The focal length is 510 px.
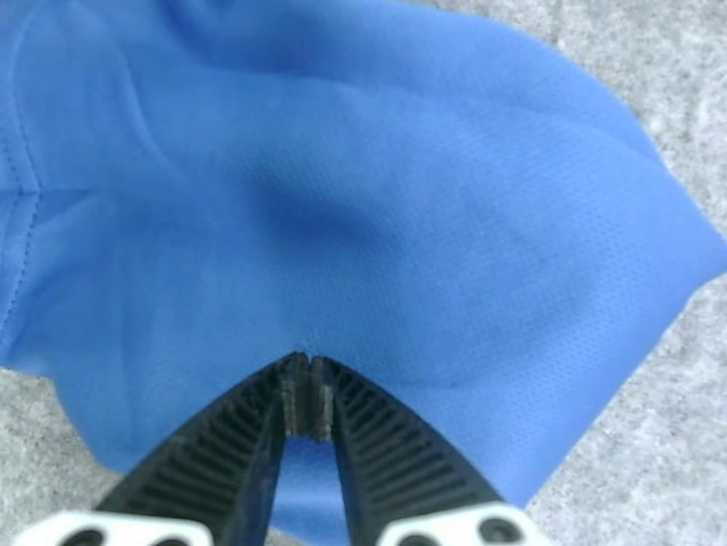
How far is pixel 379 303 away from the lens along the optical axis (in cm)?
13.7

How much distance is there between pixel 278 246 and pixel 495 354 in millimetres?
65

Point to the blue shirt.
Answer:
[342, 205]

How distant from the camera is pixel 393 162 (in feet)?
0.444

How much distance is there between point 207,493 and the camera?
83mm

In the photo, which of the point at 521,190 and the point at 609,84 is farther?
the point at 609,84

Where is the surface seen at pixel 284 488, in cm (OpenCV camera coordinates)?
(-1.8, 5.8, 13.4)

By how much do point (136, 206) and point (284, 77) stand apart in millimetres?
57

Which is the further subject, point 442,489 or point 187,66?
point 187,66

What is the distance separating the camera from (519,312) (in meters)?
0.130

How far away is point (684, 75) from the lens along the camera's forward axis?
157 mm

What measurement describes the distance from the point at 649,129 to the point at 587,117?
38 mm

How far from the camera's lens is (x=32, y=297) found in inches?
5.97

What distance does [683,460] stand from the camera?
0.495ft

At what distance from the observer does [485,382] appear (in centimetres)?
13.1

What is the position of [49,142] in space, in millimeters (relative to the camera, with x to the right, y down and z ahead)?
(-90, -36, 153)

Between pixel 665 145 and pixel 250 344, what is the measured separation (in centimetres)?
13.6

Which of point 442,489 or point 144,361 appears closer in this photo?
point 442,489
